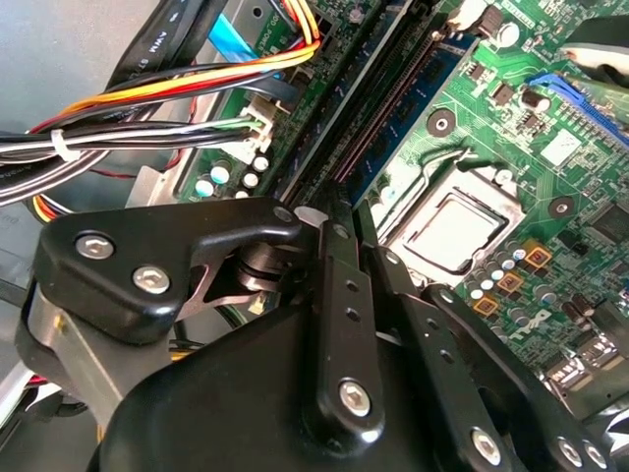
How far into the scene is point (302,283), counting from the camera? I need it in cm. 11.2
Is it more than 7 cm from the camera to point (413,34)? Yes.
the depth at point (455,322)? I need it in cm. 11.1
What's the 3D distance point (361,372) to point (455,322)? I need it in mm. 50
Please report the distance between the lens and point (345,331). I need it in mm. 81
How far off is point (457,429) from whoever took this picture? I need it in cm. 6.8
